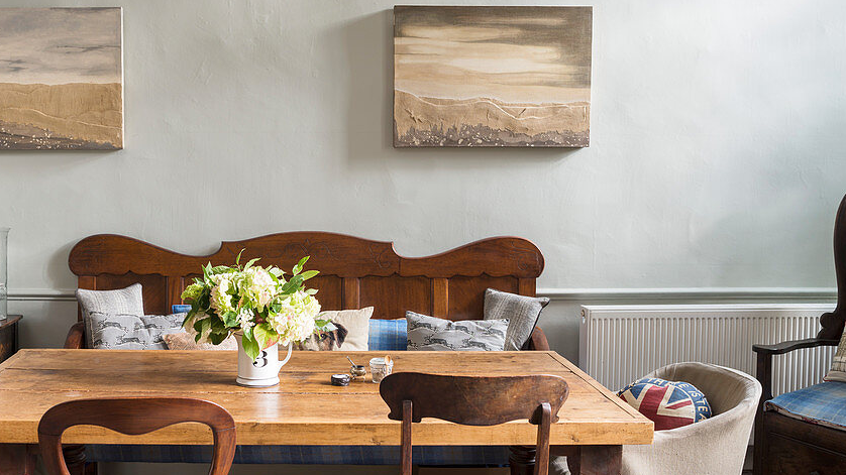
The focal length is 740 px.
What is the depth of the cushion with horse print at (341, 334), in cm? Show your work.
Edges: (297, 347), (368, 347)
True size: about 32.2 cm
Size in pixels = 368 - 297 = 71 px
Distance = focal length * true size / size in pixels = 740 * 32.2 / 71 = 335.6 cm
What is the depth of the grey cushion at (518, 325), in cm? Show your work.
Edges: (483, 302), (549, 302)
True size: about 30.4 cm
Size in pixels = 549 - 483 = 66 px
Distance = focal length * true size / size in pixels = 740 * 30.4 / 66 = 340.8 cm
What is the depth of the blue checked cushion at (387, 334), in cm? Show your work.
Edges: (368, 334), (407, 334)
True size: about 18.0 cm
Size in pixels = 407 - 368 = 39 px
Distance = focal length * true size / size in pixels = 740 * 18.0 / 39 = 341.5 cm
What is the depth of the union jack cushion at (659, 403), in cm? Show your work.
Edges: (618, 393), (711, 415)
True size: about 32.3 cm
Size in pixels = sqrt((711 - 618)^2 + (415 - 393)^2) = 96 px
Distance = focal length * true size / size in pixels = 740 * 32.3 / 96 = 249.0 cm
